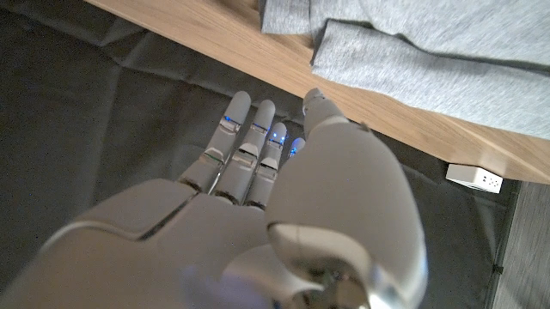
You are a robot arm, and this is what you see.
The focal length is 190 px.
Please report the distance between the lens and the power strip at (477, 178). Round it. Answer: 0.52 m
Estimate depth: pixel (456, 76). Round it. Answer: 0.15 m
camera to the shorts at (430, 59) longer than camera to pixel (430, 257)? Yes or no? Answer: no
